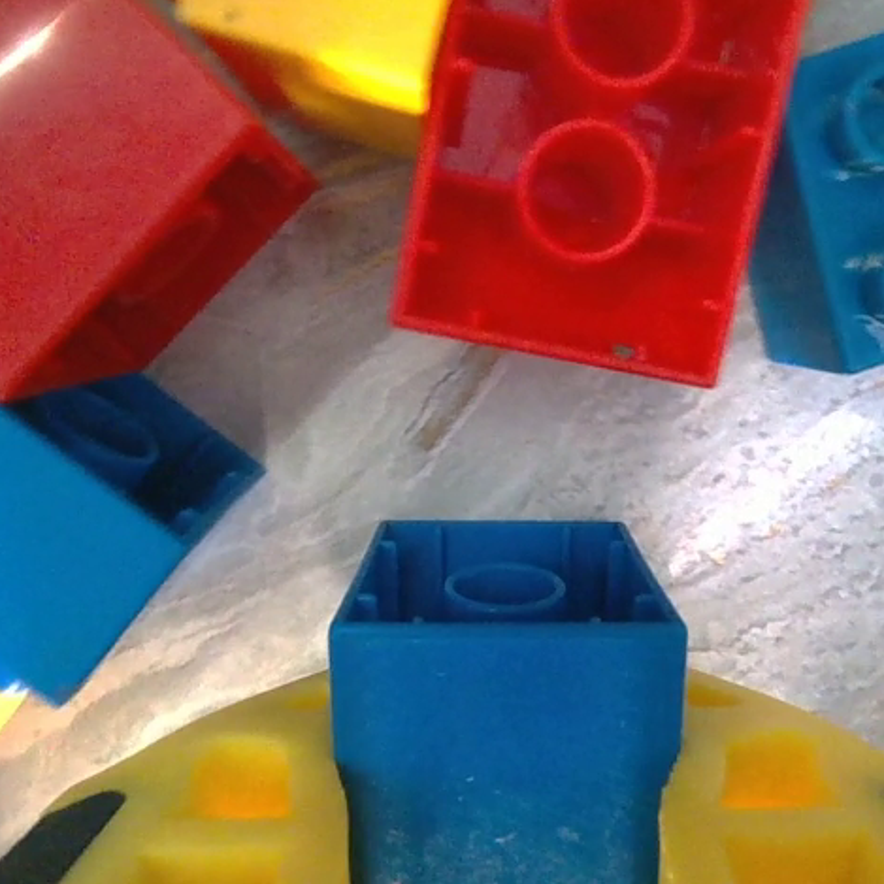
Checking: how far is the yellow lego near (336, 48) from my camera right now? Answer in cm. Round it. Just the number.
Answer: 6
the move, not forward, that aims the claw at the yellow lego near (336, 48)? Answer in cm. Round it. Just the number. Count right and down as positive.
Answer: [-1, -7]
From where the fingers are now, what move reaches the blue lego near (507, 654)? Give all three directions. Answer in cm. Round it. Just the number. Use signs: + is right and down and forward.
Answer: [0, -3, -2]
